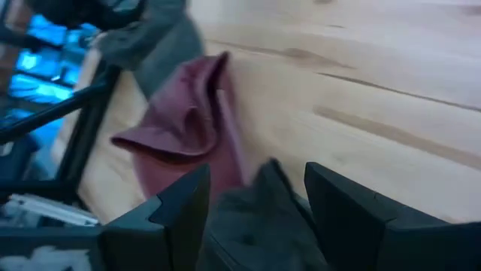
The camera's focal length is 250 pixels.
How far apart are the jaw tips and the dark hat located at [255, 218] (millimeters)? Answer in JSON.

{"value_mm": 166}

